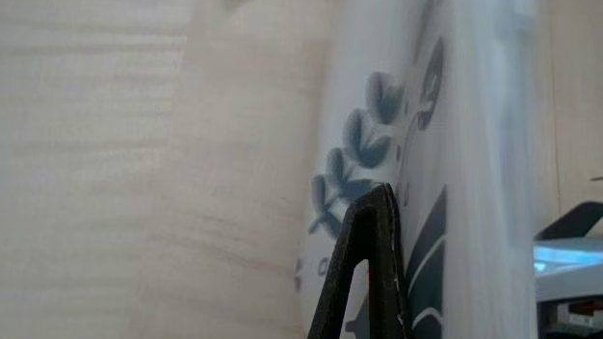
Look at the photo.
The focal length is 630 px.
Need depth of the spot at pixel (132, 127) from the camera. 217 mm
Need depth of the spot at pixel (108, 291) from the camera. 190 mm
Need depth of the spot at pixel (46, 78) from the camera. 226 mm
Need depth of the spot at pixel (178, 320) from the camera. 186 mm
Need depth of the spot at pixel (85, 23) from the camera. 237 mm
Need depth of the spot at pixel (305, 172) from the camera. 210 mm
